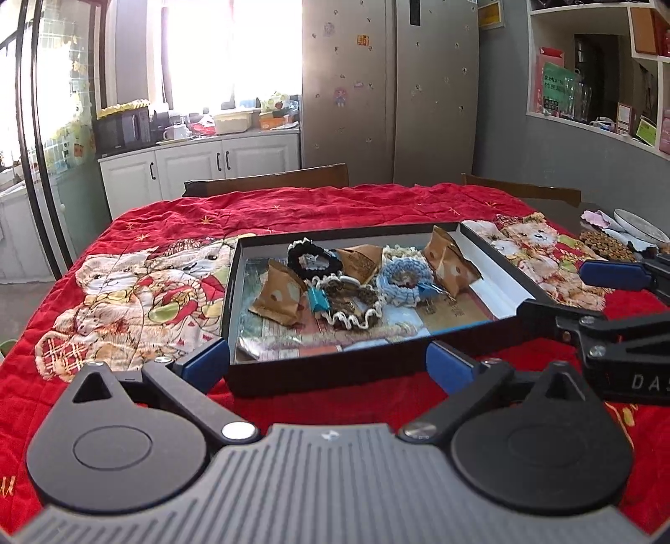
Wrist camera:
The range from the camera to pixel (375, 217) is 53 cm.
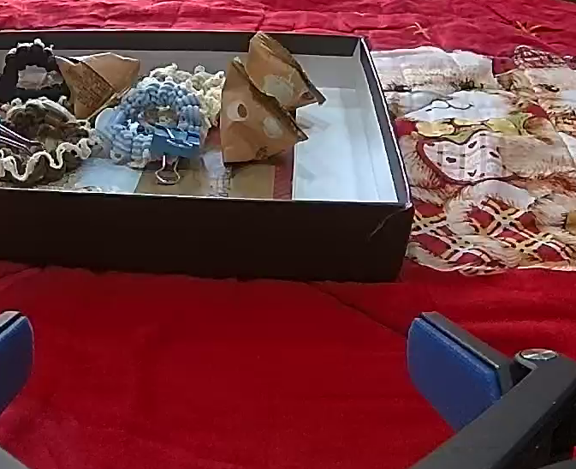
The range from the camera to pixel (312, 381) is 24 cm.
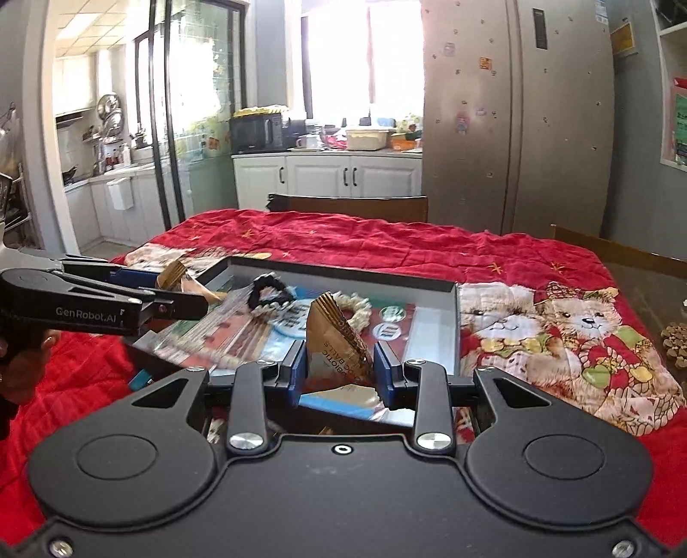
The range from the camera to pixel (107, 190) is 259 cm.
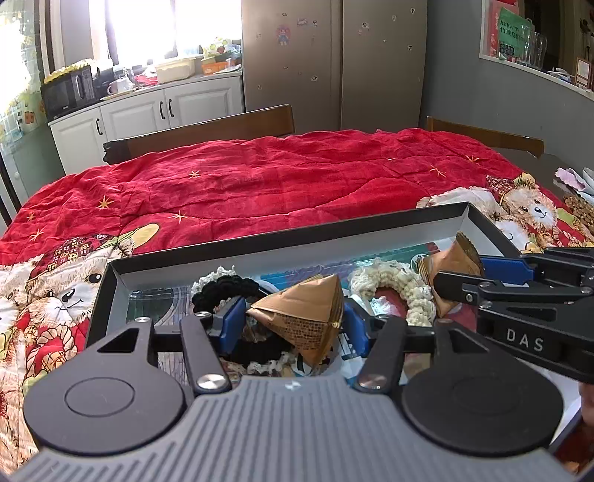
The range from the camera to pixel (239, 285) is 16 cm.
